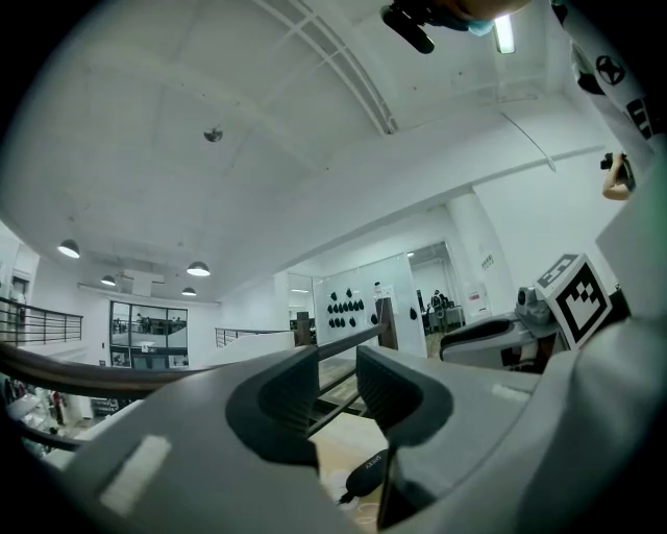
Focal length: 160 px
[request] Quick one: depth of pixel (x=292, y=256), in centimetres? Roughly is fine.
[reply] 256 centimetres
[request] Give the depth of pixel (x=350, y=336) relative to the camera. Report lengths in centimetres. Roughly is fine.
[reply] 95 centimetres
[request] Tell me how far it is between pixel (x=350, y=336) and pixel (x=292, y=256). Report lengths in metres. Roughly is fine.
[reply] 1.92 metres
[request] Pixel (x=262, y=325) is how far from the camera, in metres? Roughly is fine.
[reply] 3.40 metres
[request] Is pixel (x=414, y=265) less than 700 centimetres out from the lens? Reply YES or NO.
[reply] YES
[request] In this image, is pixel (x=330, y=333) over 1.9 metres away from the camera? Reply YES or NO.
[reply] YES
